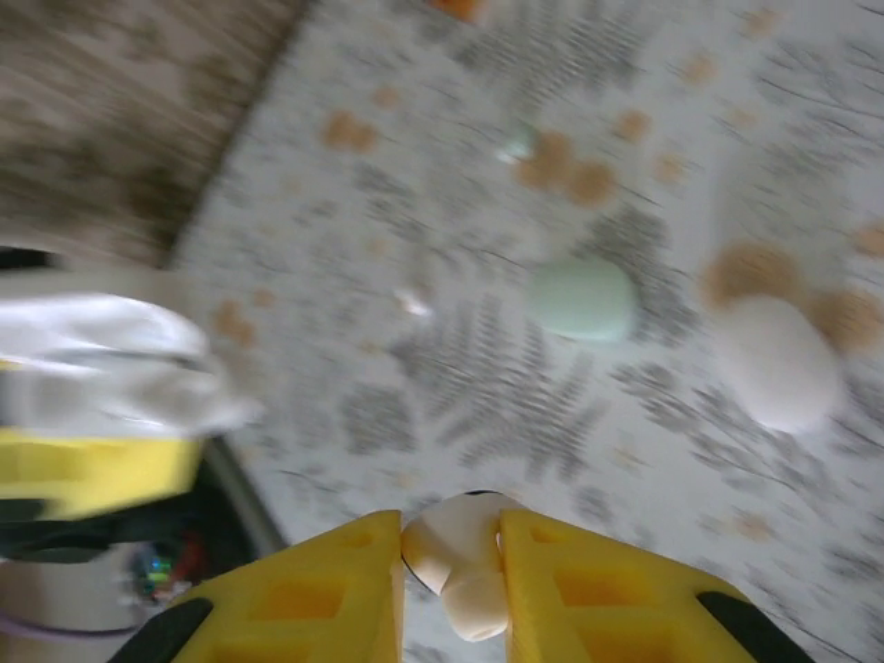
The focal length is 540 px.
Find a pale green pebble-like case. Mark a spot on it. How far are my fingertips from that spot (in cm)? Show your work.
Where the fingertips would meet: pixel (452, 536), depth: about 9.3 cm
Pale green pebble-like case: pixel (583, 299), depth: about 27.7 cm
Ahead = object depth - fingertip depth = 27.7 - 9.3 = 18.4 cm
Right of the fingertips: about 6.9 cm
Down from the fingertips: about -5.2 cm
Straight-line distance = sqrt(ahead^2 + right^2 + down^2) = sqrt(18.4^2 + 6.9^2 + (-5.2)^2) = 20.3 cm
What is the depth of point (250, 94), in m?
0.633
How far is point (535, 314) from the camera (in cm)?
29.5
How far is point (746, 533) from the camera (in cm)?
23.5
